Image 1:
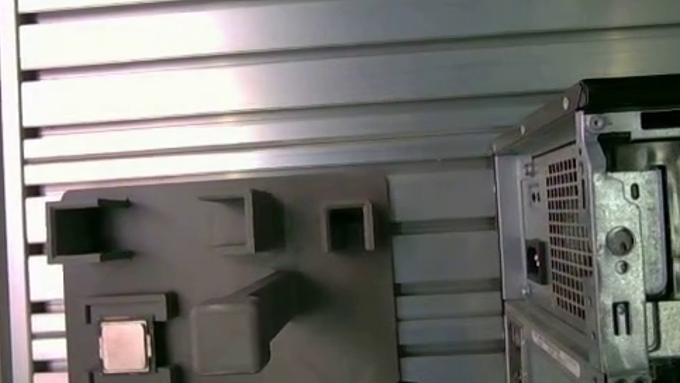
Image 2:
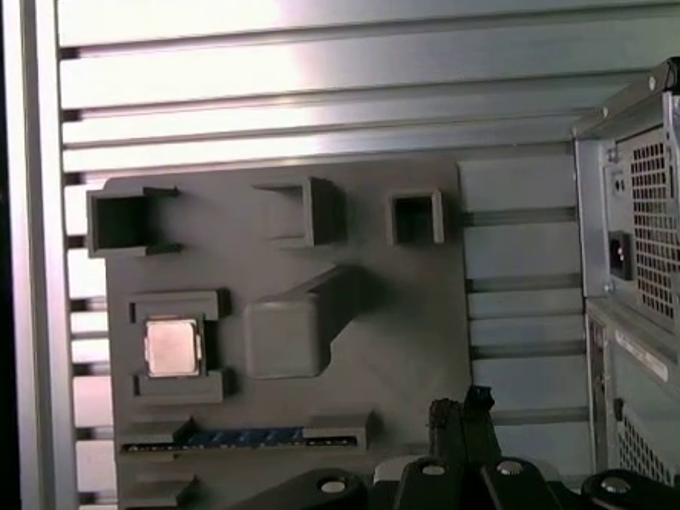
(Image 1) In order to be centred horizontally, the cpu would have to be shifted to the right.
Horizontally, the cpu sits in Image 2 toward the left.
